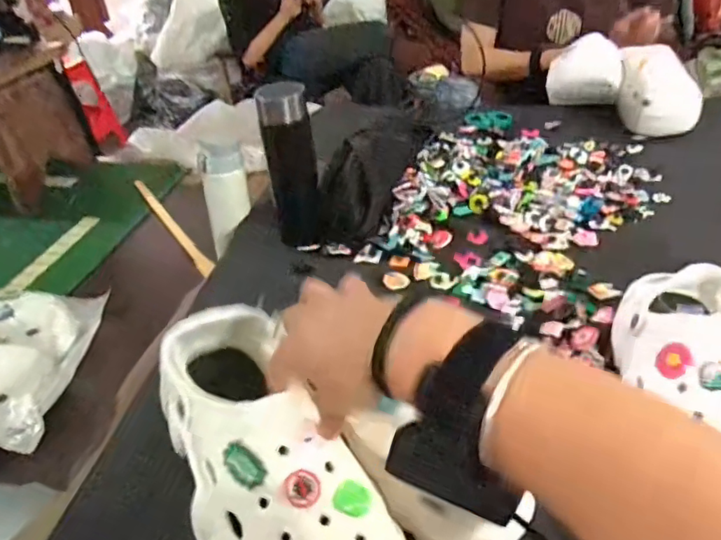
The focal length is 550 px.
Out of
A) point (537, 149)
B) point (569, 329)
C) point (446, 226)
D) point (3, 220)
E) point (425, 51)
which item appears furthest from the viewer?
point (425, 51)

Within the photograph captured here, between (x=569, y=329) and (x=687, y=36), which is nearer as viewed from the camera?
(x=569, y=329)

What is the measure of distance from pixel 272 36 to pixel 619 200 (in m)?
1.895

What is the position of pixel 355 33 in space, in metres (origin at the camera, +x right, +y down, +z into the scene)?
(-0.023, -1.042, 2.441)

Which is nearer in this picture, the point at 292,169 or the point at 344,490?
the point at 344,490

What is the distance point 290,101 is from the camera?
649mm

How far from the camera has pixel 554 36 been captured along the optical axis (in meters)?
1.180

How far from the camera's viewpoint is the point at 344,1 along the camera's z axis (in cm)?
248.9

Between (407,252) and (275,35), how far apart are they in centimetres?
186.5

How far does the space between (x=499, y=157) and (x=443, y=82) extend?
5.741 ft

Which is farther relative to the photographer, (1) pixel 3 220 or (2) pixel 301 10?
(2) pixel 301 10

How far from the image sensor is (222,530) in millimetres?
378

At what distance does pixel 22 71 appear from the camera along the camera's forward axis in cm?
105.4

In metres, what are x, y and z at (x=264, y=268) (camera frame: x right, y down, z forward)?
(-0.133, -0.002, 0.765)

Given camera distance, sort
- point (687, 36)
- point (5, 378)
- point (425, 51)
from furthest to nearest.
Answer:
point (425, 51) > point (687, 36) > point (5, 378)

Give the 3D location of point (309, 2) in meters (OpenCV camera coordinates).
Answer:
(-0.207, -1.077, 2.226)

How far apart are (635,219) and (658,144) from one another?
22.7 cm

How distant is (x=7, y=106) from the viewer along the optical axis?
40.16 inches

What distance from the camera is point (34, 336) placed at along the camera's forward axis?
2.330ft

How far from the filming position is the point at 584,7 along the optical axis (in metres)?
1.137

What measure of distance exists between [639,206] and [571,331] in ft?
0.931

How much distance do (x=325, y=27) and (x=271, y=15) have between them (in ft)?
0.797

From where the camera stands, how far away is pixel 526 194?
78.3 cm
